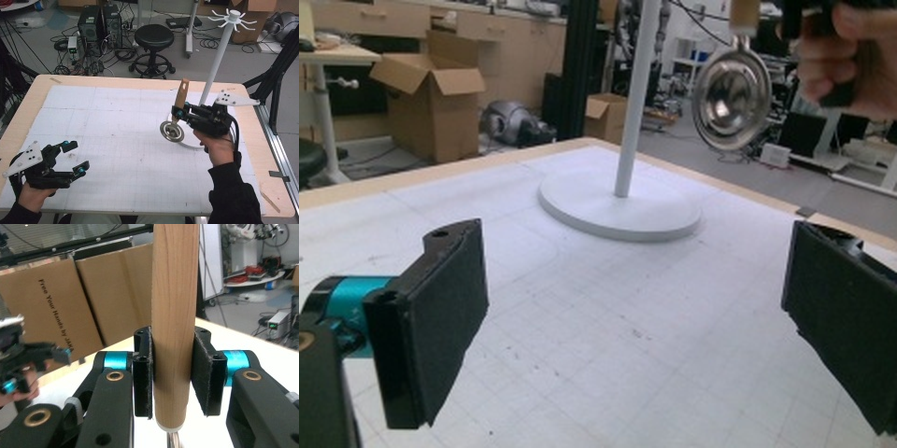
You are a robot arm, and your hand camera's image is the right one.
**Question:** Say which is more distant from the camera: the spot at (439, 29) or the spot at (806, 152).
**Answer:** spot at (806, 152)

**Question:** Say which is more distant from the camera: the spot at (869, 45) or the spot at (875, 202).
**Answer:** spot at (875, 202)

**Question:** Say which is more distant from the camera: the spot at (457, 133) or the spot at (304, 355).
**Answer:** spot at (457, 133)

